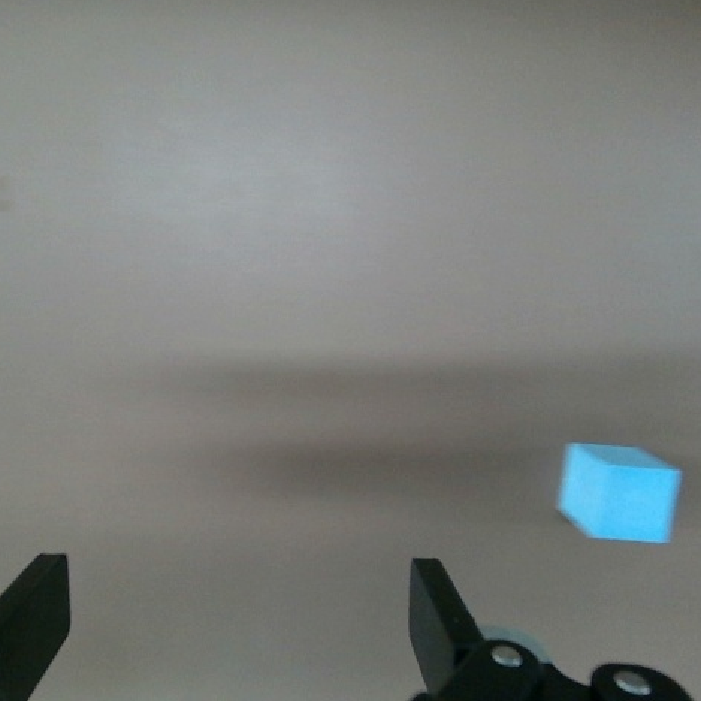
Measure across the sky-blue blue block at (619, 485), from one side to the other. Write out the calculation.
True size ≈ 7.7 cm
Edges: (612, 538), (625, 448)
Apparent size = √((625 − 612)² + (538 − 448)²) = 91 px
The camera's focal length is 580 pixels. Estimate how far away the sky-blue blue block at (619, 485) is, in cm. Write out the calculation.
Distance from the camera = focal length × true size / apparent size = 580 × 7.7 / 91 = 49.1 cm
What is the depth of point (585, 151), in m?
0.47
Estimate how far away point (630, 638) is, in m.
0.54
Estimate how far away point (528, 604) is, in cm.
53.7
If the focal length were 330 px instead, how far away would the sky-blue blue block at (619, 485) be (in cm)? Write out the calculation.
Distance from the camera = focal length × true size / apparent size = 330 × 7.7 / 91 = 27.9 cm
